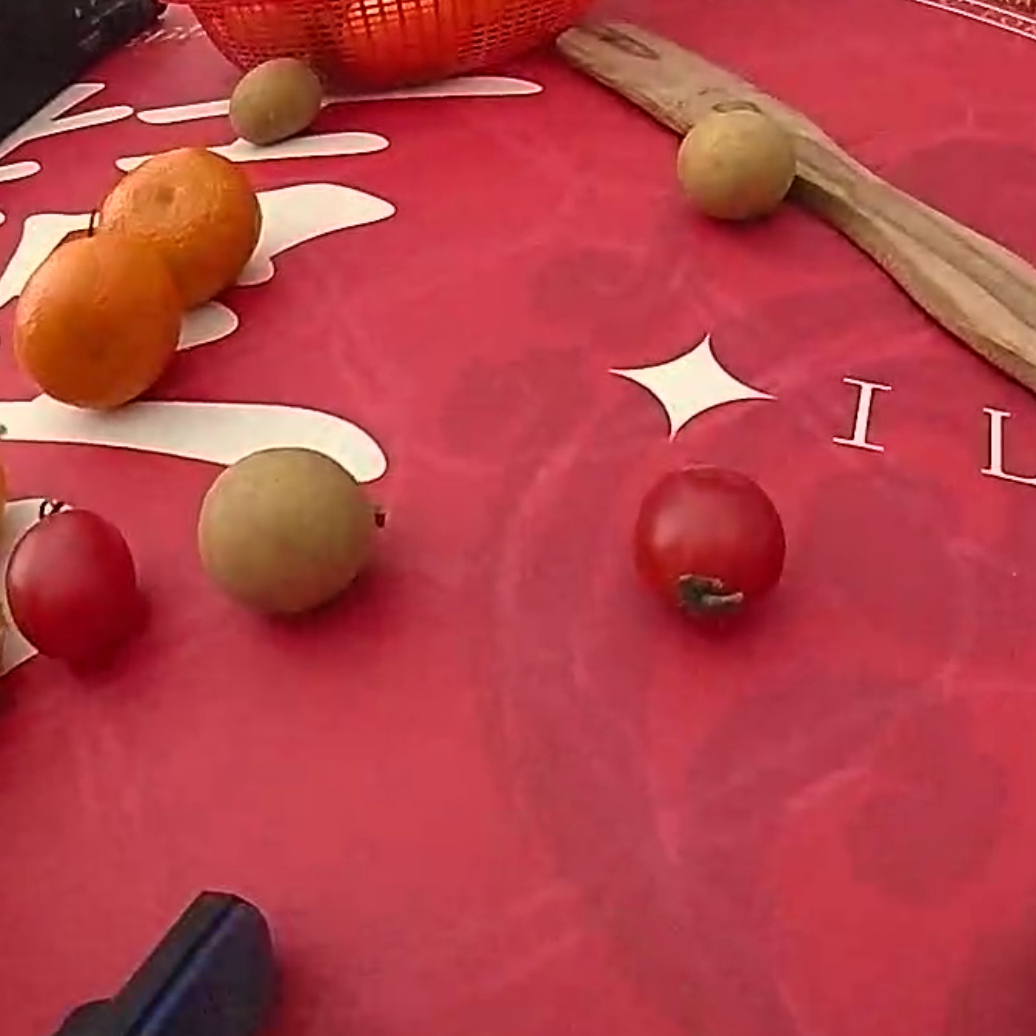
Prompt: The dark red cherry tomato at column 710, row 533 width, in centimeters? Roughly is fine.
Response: 2 cm

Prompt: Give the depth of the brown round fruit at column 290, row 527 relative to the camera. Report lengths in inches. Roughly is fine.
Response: 5 in

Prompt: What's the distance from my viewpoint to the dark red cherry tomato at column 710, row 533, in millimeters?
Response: 130 mm

